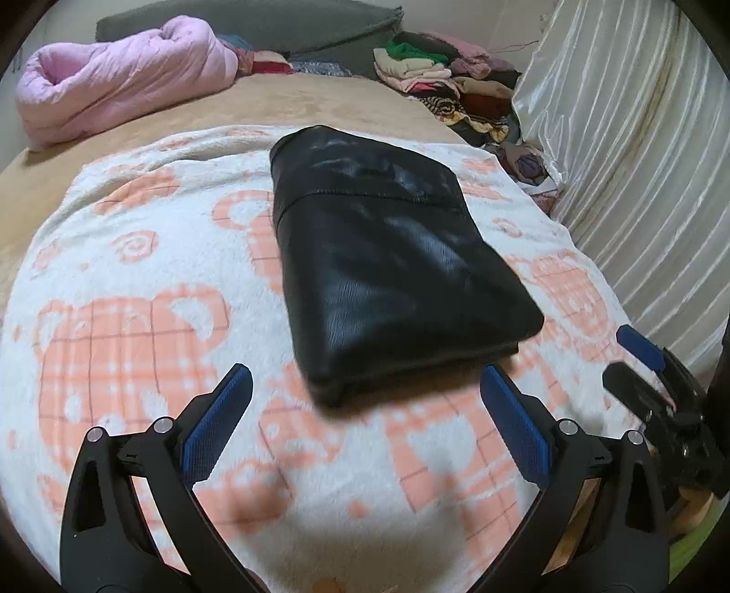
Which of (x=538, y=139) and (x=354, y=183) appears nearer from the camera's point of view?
(x=354, y=183)

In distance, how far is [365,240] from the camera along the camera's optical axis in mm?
202

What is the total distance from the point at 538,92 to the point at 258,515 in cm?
219.0

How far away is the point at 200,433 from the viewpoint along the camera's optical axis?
65 millimetres

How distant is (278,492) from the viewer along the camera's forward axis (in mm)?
147

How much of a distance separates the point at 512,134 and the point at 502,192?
1.416 meters

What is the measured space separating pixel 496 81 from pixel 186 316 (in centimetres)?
204.8

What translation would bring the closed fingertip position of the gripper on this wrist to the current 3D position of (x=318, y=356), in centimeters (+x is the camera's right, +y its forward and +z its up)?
(-2.5, 2.3, -0.2)

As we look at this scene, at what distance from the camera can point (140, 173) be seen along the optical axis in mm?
299

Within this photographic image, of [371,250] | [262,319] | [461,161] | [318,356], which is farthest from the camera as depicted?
[461,161]

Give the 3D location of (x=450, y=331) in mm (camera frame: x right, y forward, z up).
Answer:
(57, 178, -27)

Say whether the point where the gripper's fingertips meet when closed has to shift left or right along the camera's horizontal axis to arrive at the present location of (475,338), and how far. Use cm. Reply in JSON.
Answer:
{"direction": "right", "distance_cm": 7.9}

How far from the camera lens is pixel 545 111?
125.8cm

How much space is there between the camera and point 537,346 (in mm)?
287

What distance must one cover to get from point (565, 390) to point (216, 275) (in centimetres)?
40.9

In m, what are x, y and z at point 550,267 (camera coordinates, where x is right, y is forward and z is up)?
(0.327, 0.415, 0.040)

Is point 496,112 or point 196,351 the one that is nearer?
point 196,351

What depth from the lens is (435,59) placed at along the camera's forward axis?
3.932 feet

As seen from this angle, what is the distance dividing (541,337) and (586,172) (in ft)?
5.089

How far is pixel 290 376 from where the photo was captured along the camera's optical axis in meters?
0.210

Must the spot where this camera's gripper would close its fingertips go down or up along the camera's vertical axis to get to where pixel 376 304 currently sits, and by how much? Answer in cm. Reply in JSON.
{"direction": "up", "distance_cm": 2.7}

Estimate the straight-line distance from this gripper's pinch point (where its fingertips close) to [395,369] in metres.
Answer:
0.051

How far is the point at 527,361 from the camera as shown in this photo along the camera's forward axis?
0.270m

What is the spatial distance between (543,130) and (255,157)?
1.810 metres

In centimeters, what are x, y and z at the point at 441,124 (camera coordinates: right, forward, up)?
(29.9, 92.2, 64.2)

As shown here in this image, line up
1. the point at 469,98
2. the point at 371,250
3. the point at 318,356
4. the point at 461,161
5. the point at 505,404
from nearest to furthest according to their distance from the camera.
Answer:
the point at 505,404
the point at 318,356
the point at 371,250
the point at 461,161
the point at 469,98

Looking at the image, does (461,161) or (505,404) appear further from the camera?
(461,161)
